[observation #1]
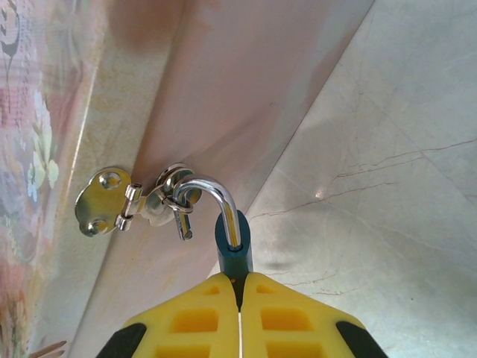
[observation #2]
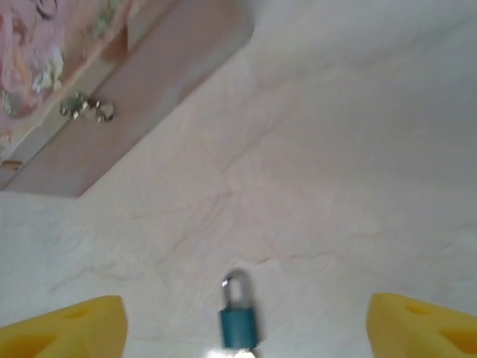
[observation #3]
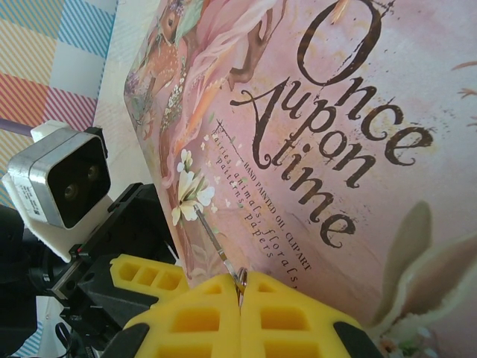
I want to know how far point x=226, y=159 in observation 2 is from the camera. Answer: 9.6 in
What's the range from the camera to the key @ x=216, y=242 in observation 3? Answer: 4.8 in
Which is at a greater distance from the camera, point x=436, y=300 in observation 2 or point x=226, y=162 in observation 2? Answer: point x=226, y=162 in observation 2
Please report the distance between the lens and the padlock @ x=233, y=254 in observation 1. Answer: 3.5 in
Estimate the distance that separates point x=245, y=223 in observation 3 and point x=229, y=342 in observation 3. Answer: 2.3 in
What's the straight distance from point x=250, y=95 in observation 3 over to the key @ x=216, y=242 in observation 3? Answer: 2.4 in
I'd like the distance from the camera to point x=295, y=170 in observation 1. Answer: 5.0 in
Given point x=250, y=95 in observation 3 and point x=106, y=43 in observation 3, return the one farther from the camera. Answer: point x=106, y=43 in observation 3
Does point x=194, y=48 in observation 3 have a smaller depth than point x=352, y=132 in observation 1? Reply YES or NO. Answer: NO
